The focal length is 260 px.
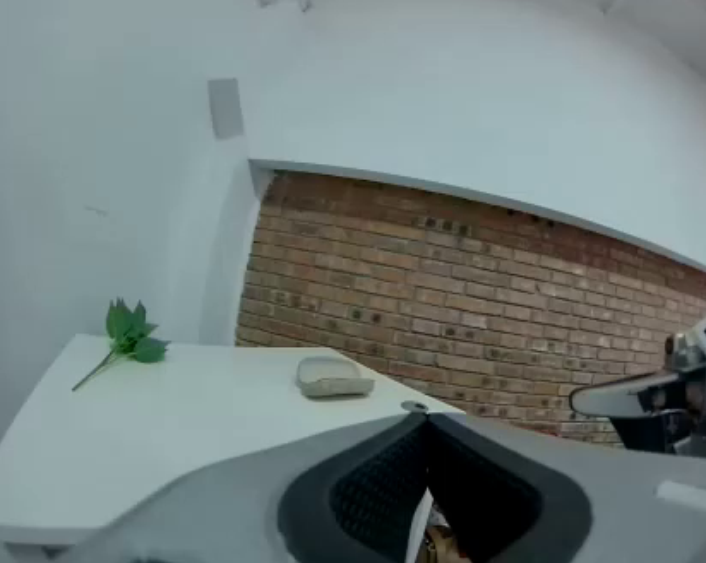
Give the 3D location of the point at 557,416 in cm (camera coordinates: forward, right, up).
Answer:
(79.0, 83.5, -59.2)

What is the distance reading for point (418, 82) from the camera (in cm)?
85.9

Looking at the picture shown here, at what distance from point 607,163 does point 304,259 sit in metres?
1.331

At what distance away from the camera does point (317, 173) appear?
110.0cm

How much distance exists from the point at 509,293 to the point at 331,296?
71.1 centimetres

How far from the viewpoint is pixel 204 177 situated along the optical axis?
960 mm

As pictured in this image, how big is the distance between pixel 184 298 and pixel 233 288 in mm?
214

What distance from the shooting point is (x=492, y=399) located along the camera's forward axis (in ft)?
2.839

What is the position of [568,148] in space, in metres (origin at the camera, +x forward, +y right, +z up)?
(0.720, 0.803, 0.550)

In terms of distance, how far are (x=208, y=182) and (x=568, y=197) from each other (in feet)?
4.480

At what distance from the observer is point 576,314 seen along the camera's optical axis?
31.98 inches

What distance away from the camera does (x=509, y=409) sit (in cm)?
84.5

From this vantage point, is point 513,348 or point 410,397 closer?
point 410,397

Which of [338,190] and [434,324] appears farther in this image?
[338,190]

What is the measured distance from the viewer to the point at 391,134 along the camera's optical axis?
0.877 metres

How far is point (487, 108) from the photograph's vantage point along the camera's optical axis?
2.614 ft

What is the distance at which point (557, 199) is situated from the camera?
0.733 metres

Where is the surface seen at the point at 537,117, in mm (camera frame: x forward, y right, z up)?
(750, 681, 674)

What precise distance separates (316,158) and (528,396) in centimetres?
125.9

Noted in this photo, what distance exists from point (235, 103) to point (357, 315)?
933mm

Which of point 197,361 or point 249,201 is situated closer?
point 197,361
